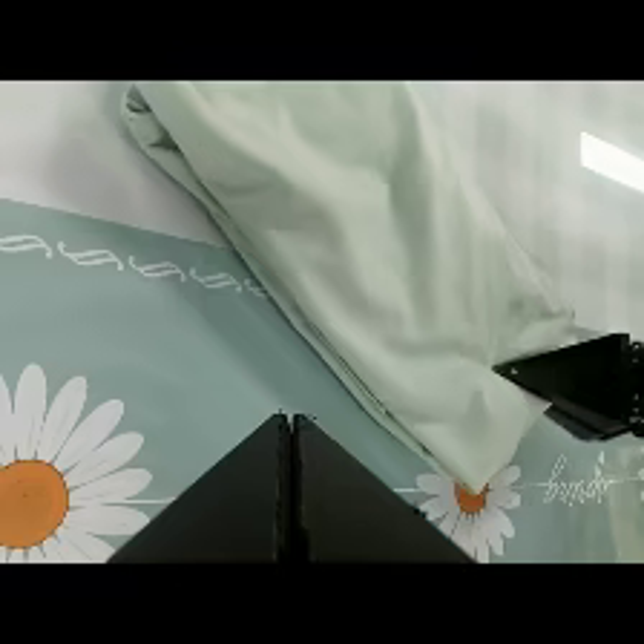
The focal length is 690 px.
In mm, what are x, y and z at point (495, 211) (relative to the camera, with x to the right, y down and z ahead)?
(154, -96, 541)

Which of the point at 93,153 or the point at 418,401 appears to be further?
the point at 418,401

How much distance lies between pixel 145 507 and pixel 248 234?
15.4cm

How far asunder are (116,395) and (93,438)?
0.023m

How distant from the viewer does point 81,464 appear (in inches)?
12.64

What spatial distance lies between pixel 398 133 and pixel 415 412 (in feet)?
0.561

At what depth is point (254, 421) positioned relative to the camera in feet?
1.262

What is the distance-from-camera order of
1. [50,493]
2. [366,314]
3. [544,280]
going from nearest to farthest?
1. [50,493]
2. [366,314]
3. [544,280]

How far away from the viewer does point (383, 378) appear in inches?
16.39

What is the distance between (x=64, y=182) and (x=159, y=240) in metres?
0.054

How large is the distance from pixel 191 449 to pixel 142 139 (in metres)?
0.161

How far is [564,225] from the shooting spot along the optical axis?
1.979ft

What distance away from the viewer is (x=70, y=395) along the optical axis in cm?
32.0

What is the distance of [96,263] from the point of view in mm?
332

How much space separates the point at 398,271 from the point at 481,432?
11.8 cm

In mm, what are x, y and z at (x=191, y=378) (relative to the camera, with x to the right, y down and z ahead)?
(-57, 24, 361)

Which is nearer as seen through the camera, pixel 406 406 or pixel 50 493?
pixel 50 493

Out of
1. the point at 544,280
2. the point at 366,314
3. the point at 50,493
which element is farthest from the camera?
the point at 544,280

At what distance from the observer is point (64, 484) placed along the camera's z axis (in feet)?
1.035

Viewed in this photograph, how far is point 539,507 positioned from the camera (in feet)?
1.814

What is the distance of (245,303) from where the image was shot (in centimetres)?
38.6

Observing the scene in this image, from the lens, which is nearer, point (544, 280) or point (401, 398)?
point (401, 398)

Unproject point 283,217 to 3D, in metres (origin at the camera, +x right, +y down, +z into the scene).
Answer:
(-0.009, -0.064, 0.380)
